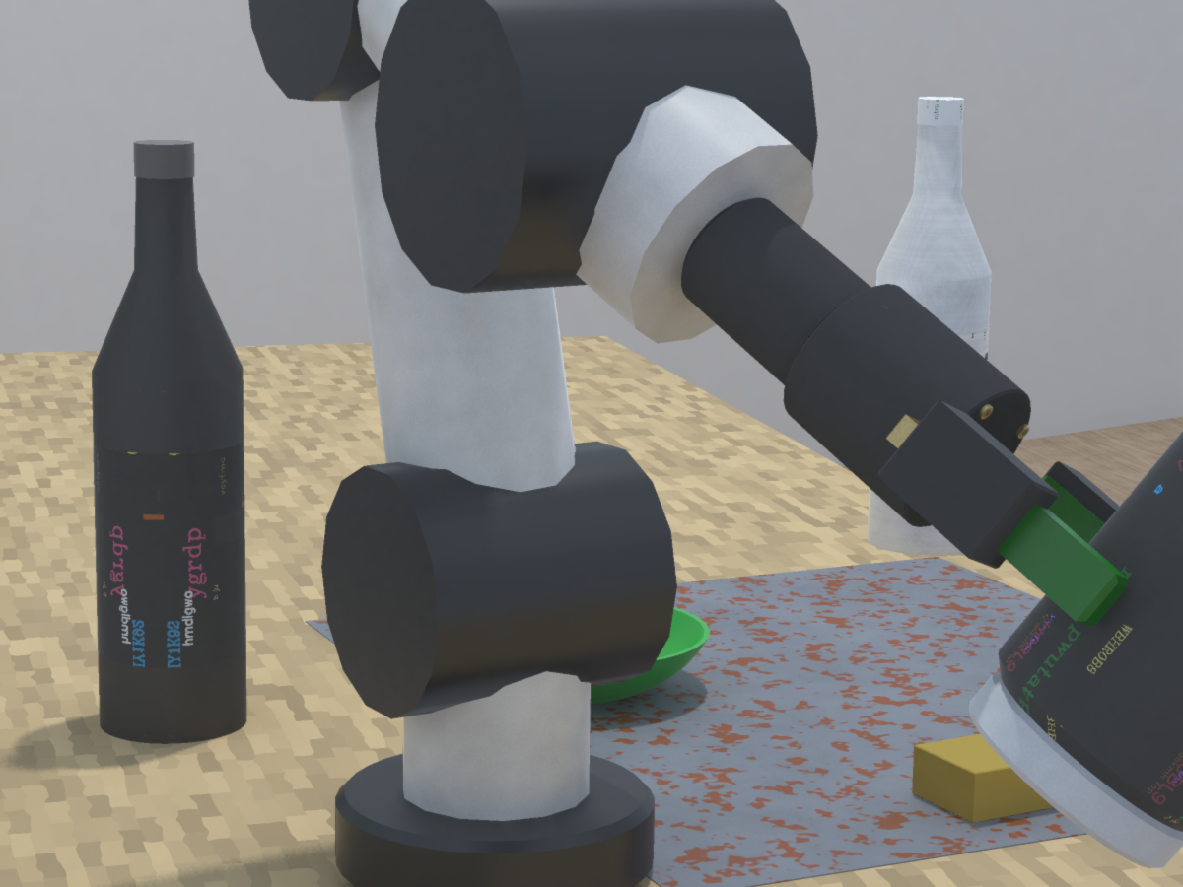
the depth at the surface at (720, 340), in meters? Digits only. Answer: 5.38
Tell me how far into the scene the bottle at (169, 483) sits, measured from the camera. Answer in meters. Digits only. Answer: 1.31
Give me the range from the camera to the surface at (484, 241). Answer in meters. Digits only. Answer: 0.88
delta depth the surface at (251, 603) vs the surface at (123, 510), in meters? Digits only. Answer: 0.29
The surface at (1009, 858) is how far from the camera, in meters? Digits only. Answer: 1.19
Which object has the greater depth, the surface at (547, 24) or the surface at (566, 852)? Answer: surface at (566, 852)
